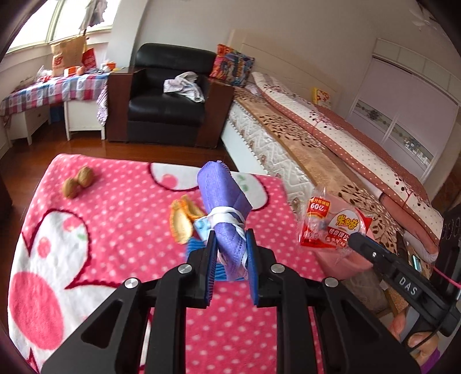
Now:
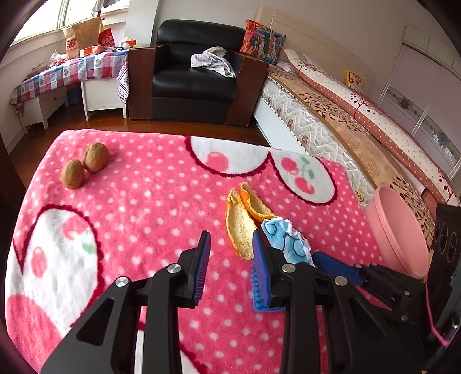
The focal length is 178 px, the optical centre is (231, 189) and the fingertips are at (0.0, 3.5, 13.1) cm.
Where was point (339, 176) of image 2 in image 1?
[274, 188]
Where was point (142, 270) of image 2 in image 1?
[116, 250]
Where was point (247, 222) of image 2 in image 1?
[185, 221]
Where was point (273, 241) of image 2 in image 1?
[200, 232]
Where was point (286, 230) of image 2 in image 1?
[209, 225]
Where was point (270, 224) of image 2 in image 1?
[199, 222]
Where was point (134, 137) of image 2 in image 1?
[112, 163]
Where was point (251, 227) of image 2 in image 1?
[187, 224]
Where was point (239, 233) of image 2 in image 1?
[179, 227]
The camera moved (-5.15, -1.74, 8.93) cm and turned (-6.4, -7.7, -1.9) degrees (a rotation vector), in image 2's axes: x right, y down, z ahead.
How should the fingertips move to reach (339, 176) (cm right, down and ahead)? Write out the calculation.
In image 1: (274, 188)
Lens distortion: too large to triangulate
Depth ≈ 28.5 cm
Right of the camera ≈ 20.1 cm
Down from the camera ≈ -2.5 cm
Offset = (right, down, depth) - fingertips = (20.1, -2.5, 28.5) - (0.0, 3.5, 13.1) = (20.1, -6.0, 15.4) cm
Between the fingers? no
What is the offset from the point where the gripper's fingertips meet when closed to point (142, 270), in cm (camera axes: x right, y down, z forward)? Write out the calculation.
In image 1: (116, 250)
Lens distortion: significant, but it mostly cancels in the depth
Without the rotation = (116, 250) rotated by (6.4, 7.7, 1.9) degrees = (149, 222)
Parallax in y = 222 - 270 = -48 px
Pixels from centre = 222 - 189 = 33 px
Depth = (focal length · move down - pixels from centre · move ahead) / parallax = (178 · (-1.74) - 33 · 8.93) / (-48) = (-309.72 - 294.69) / (-48) = -604.41 / (-48) = 12.6 cm
Right of the camera ≈ -7.5 cm
Down from the camera ≈ 6.9 cm
Offset = (right, down, depth) - fingertips = (-7.5, 6.9, 12.6) - (0.0, 3.5, 13.1) = (-7.5, 3.4, -0.5) cm
Between the fingers? no
